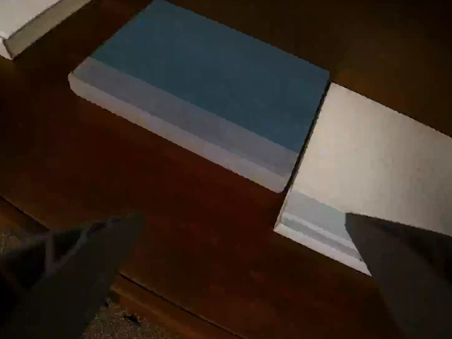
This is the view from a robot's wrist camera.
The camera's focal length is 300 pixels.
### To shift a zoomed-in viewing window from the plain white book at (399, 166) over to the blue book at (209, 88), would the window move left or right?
Left

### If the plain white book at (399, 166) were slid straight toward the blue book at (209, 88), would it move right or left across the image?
Left

